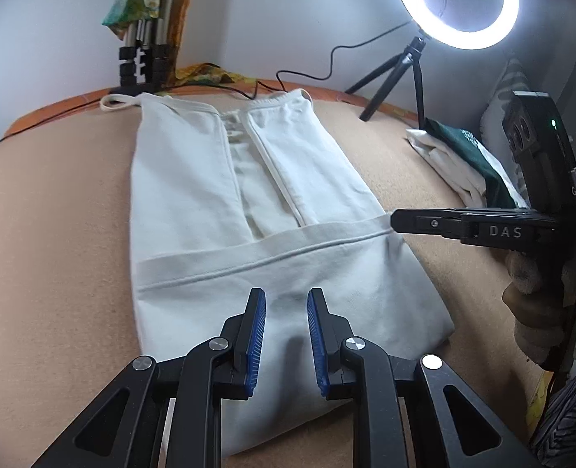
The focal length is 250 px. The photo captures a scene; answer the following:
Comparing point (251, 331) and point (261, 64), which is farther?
point (261, 64)

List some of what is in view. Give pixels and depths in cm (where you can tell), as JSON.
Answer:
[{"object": "black tripod", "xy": [398, 72], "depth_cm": 34.0}, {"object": "white garment", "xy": [217, 212], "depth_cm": 16.7}, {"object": "tan blanket", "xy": [45, 245]}]

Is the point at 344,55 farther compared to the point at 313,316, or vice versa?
the point at 344,55

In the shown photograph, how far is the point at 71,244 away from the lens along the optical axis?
12.9 cm

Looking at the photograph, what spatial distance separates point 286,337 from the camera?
0.429ft

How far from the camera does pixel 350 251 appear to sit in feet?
0.570

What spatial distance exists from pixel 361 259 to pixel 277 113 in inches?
7.38

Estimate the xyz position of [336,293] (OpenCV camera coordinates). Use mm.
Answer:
(31, 38, 155)

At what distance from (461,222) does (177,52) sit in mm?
387

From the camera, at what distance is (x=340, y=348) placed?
80 millimetres

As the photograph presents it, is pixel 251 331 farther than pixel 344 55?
No

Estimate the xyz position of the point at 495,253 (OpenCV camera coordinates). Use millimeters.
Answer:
(273, 26, 250)

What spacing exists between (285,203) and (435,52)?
1.997 ft

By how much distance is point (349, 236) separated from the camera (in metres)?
0.179

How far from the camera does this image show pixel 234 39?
12.58 inches

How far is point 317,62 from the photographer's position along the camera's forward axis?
0.402 meters

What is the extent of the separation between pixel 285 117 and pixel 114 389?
0.280 m

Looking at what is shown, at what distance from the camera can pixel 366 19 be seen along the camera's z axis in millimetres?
339
